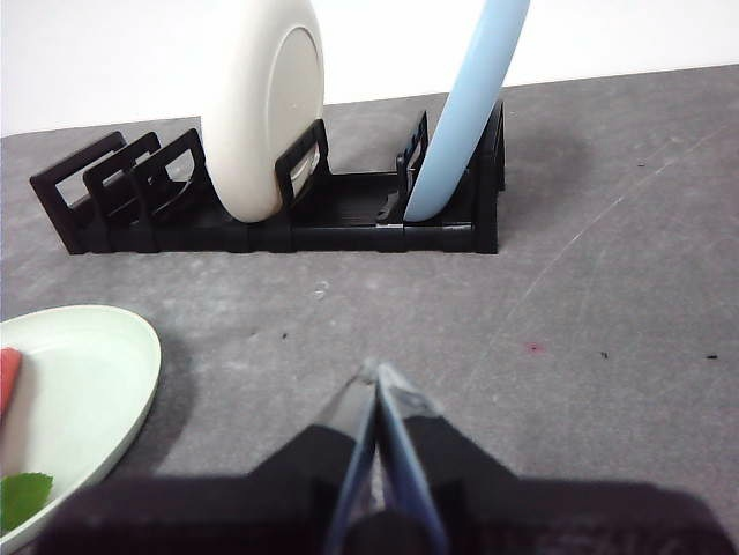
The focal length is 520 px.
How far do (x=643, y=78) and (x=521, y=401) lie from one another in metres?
0.556

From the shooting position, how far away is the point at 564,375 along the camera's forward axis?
28.0 centimetres

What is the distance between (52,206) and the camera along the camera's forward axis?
0.470 meters

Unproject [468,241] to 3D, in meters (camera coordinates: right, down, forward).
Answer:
(0.067, -0.026, 0.390)

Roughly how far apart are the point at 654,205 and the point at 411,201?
19.1 cm

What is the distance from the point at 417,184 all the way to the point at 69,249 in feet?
1.144

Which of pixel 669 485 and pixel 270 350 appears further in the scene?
pixel 270 350

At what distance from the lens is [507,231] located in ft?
1.340

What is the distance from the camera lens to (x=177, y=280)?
0.427 metres

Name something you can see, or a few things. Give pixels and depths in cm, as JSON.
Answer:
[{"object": "plate", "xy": [80, 383], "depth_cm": 33.7}, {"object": "rack", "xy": [346, 214], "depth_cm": 46.4}]

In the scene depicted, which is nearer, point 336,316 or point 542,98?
point 336,316

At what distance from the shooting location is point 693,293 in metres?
0.316

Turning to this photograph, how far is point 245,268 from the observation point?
426 millimetres

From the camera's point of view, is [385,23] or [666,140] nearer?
[666,140]

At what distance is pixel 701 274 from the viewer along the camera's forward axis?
1.075 ft

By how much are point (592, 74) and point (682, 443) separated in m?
0.578

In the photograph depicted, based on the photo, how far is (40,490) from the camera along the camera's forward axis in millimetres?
247

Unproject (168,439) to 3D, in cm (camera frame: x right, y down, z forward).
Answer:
(-11.6, 9.1, 28.9)
